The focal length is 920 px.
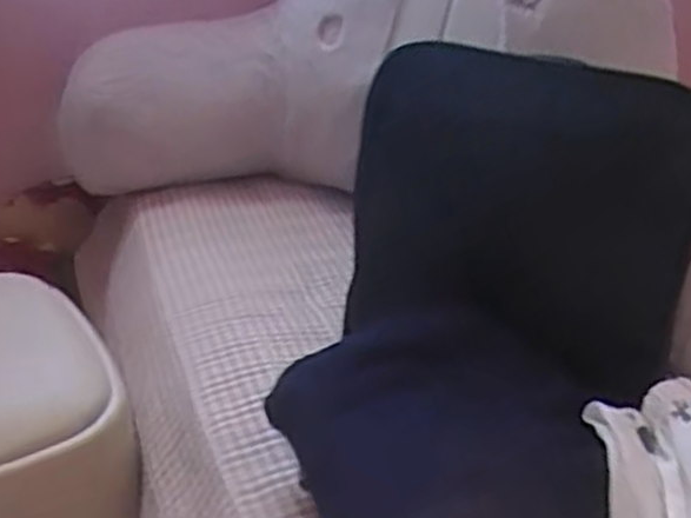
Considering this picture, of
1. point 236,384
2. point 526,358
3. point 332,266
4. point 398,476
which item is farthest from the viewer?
point 332,266

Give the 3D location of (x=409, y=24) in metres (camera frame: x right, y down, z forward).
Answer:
(0.065, -0.240, 0.940)

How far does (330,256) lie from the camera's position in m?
1.027

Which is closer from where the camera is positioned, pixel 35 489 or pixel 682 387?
pixel 682 387

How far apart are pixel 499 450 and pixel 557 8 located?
1.525ft

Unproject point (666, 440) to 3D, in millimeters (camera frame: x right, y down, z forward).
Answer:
(206, 117, 584)

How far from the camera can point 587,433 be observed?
0.604 meters

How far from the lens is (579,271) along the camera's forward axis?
70.3cm

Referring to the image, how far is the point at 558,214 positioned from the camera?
0.718 metres

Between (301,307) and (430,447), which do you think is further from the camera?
(301,307)

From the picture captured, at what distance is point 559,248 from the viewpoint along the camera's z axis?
0.711 meters

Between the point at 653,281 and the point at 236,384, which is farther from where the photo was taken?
the point at 236,384

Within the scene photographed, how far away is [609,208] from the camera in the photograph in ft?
2.331

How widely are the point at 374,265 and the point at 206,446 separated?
19.3cm

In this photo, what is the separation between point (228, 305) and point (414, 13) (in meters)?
0.350

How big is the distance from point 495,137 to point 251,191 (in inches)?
22.88

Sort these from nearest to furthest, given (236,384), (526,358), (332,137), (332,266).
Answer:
(526,358) < (236,384) < (332,266) < (332,137)

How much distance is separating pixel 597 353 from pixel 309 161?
2.094 feet

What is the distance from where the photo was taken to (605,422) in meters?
0.589

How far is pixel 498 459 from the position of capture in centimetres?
60.4

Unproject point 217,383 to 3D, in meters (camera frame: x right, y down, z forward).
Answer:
(-0.109, 0.105, 0.787)

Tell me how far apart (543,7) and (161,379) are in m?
0.505

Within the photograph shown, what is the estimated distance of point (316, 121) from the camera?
115.6 cm
